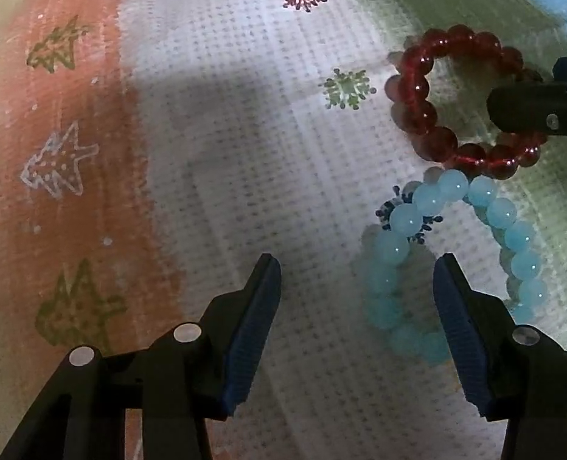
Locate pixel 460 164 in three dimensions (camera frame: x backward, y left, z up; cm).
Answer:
(-12.7, -6.6, 2.3)

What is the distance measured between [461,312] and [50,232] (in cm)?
15.3

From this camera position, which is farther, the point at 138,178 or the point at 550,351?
the point at 138,178

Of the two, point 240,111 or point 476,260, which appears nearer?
point 476,260

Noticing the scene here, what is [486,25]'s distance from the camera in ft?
0.473

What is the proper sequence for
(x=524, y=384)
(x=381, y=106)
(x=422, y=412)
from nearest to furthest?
(x=524, y=384) → (x=422, y=412) → (x=381, y=106)

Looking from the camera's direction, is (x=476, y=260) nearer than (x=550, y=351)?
No

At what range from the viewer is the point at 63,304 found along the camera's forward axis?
0.423 ft

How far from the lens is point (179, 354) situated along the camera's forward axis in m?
0.081

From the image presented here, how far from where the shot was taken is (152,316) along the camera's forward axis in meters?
0.126

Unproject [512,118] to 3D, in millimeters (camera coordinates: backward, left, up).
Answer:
(-115, -84, 40)

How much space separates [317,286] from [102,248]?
83 millimetres

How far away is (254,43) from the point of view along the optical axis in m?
0.148

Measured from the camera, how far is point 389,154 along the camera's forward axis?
0.133m

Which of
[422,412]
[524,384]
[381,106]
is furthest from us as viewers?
[381,106]

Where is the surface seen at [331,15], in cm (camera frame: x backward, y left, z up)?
(-15.0, -1.9, 9.7)

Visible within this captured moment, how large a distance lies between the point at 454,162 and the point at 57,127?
173 mm

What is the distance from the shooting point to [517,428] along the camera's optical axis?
0.050m

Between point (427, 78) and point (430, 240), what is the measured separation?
2.73 inches

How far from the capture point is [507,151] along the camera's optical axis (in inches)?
4.88

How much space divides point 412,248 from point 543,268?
5.5 centimetres

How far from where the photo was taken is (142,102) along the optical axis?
0.146m

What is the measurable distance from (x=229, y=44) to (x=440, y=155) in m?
0.101
